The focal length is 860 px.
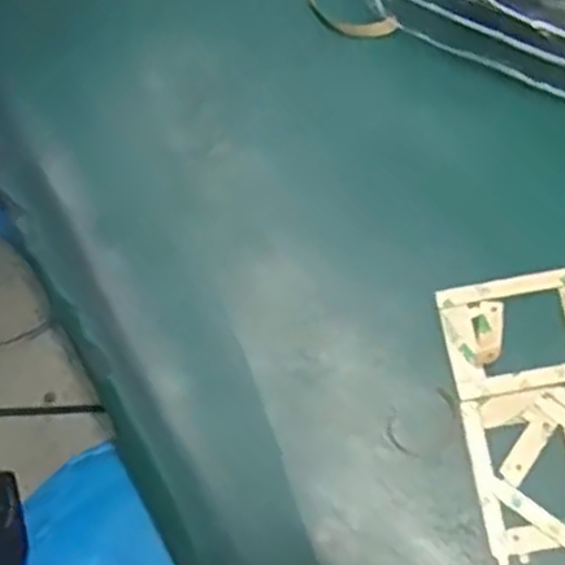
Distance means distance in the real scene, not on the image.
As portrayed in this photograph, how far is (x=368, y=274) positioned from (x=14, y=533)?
14.8 centimetres

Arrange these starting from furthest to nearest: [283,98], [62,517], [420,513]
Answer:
[62,517] → [283,98] → [420,513]

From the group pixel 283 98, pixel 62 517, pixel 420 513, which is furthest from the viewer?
pixel 62 517

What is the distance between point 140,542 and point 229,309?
0.561 feet

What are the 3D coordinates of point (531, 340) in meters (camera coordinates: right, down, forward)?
(0.089, 0.021, 0.311)

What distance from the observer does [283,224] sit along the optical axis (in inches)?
12.65

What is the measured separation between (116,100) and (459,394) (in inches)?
6.83

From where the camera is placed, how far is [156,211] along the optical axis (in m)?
0.325

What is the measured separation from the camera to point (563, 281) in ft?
1.035

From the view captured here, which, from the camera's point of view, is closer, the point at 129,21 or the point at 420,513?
the point at 420,513

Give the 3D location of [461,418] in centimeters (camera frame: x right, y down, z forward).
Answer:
(6.3, 4.8, 30.5)

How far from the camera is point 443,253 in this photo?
1.045 ft

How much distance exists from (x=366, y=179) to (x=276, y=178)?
0.034m

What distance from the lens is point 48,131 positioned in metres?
0.337

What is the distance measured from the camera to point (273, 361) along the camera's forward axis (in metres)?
0.311

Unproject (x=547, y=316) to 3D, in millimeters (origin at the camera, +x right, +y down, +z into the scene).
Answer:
(95, 12, 313)

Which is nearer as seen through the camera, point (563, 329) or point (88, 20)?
point (563, 329)

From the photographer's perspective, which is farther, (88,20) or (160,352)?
(88,20)

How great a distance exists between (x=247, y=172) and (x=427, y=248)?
2.91 inches

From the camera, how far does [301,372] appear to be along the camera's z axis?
31.1 centimetres

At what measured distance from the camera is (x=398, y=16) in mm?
333

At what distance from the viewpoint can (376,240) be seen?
0.319m
